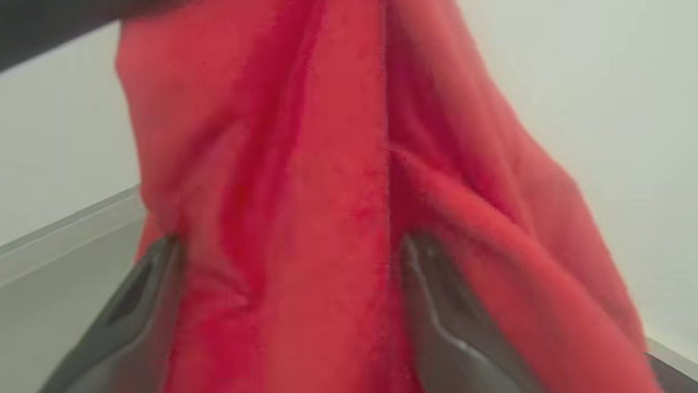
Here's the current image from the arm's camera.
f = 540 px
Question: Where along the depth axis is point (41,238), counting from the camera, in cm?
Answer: Close to 75.2 cm.

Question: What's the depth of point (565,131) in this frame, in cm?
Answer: Depth: 60.9 cm.

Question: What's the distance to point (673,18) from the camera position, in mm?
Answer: Approximately 487 mm.

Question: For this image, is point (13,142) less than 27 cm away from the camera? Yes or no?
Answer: no

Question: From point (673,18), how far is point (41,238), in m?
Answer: The distance is about 0.812 m.

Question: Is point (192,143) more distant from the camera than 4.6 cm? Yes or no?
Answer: yes

